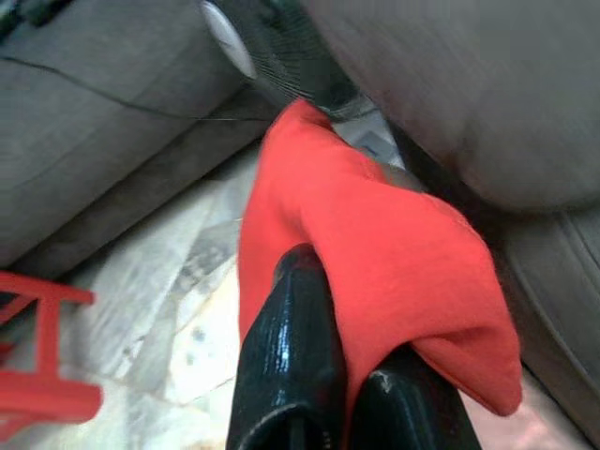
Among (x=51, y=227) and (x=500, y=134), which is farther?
(x=51, y=227)

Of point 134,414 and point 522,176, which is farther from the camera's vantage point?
point 134,414

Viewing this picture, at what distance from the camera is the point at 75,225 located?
2.777 ft

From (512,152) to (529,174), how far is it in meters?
0.01

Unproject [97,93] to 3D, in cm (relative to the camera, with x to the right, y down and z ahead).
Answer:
(-34.6, -21.9, 64.8)

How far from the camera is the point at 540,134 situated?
0.499ft

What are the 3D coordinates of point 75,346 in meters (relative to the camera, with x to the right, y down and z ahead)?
(-0.544, 0.308, 0.916)

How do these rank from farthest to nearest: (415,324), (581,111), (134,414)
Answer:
(134,414)
(581,111)
(415,324)

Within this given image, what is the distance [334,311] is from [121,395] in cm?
90.3

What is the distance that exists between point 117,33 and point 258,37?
33.2 cm

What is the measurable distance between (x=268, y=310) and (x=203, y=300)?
31.27 inches

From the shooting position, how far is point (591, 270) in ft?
0.60

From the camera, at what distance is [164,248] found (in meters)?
0.94

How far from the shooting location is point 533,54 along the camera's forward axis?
0.14 metres

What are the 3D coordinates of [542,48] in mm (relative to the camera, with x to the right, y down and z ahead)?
(91, -64, 141)

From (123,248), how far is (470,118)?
3.336 ft

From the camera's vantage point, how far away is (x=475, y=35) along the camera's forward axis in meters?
0.15

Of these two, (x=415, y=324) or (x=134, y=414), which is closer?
(x=415, y=324)

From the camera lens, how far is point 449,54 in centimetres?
15.2

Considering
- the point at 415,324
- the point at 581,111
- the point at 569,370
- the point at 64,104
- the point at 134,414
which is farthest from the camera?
the point at 134,414

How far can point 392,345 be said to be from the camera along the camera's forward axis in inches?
2.14

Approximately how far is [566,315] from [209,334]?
684 mm

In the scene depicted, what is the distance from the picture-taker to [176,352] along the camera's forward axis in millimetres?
783
